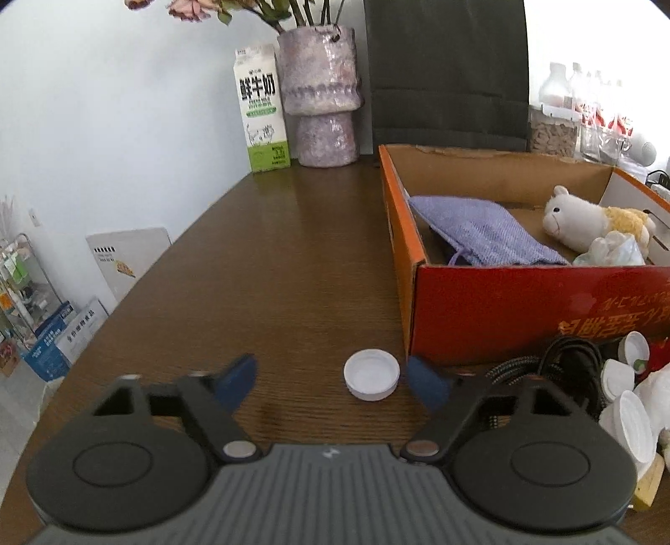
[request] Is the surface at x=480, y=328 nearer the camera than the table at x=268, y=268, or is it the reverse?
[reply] the surface at x=480, y=328
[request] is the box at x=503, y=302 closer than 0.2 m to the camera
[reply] Yes
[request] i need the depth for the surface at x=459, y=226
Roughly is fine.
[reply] It's about 0.22 m away.
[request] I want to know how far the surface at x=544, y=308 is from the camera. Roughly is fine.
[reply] Looks like 0.13 m.
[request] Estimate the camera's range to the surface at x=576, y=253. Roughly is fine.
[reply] Its depth is about 0.23 m.
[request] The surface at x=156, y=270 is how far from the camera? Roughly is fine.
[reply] It's about 0.30 m away.
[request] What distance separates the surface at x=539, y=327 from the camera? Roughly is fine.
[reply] Depth: 0.14 m.
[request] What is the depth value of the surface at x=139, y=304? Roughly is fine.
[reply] I'd say 0.25 m.
